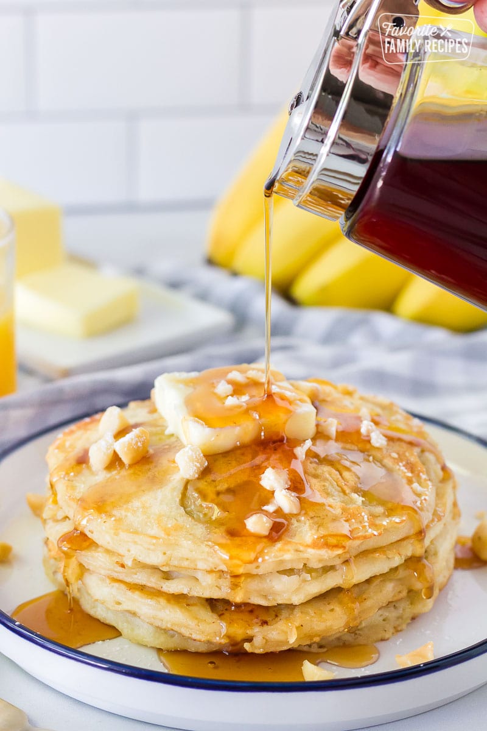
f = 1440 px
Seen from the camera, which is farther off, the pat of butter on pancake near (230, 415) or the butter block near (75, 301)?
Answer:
The butter block
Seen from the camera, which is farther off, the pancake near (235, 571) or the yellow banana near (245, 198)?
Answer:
The yellow banana
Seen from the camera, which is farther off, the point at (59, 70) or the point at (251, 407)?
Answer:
The point at (59, 70)
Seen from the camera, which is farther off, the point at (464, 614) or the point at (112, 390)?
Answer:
The point at (112, 390)
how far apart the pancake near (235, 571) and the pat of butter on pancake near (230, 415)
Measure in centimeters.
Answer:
5.5 centimetres
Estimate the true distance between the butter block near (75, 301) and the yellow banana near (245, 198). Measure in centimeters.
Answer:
13.0 centimetres
